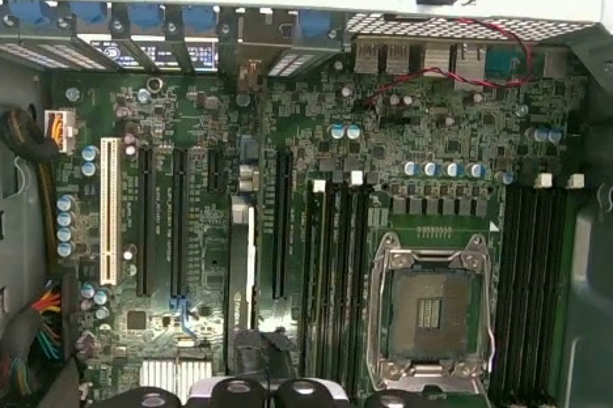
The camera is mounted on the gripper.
Q1. How wide is the CPU socket at (x=428, y=321), so I know how far to open the claw, in cm? No need to be exact. Digits only.
A1. 8

Q2. What is the direct line distance between the CPU socket at (x=428, y=321) and the motherboard at (x=333, y=209), in cm? No need to be exact. Digits only.
A2. 10

